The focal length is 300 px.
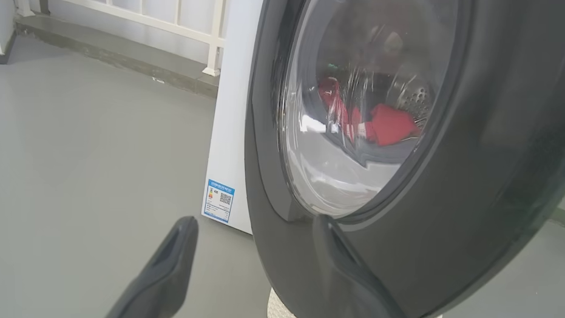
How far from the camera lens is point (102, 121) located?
102.9 cm

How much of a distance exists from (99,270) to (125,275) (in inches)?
2.14

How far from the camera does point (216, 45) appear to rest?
1.404m

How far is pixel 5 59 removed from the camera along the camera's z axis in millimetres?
1247

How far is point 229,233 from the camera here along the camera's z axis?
72.5 centimetres

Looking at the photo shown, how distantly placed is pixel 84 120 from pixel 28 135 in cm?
18.3

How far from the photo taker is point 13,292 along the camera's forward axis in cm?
45.4

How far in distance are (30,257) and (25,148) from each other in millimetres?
436

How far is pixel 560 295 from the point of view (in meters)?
0.885

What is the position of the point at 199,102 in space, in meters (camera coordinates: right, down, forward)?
(-0.381, -0.254, 1.360)

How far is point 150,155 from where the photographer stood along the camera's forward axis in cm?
92.3

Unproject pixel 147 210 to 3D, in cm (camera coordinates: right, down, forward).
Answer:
(-34.6, 13.2, 71.8)

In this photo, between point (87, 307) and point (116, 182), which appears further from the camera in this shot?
point (116, 182)

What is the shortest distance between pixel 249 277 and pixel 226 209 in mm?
168

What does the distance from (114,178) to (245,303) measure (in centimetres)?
51.2

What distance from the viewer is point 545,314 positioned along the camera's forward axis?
0.793m

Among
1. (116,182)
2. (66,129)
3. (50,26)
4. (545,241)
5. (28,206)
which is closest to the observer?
(28,206)

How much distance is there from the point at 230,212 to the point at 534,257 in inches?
42.23

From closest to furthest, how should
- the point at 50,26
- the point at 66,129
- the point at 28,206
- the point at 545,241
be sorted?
the point at 28,206
the point at 66,129
the point at 545,241
the point at 50,26

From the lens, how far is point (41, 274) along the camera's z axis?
498 mm

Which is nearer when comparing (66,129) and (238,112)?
(238,112)

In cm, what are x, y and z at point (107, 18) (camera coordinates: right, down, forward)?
(-89.2, -72.1, 150.5)

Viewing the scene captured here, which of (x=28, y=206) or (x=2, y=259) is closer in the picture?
(x=2, y=259)
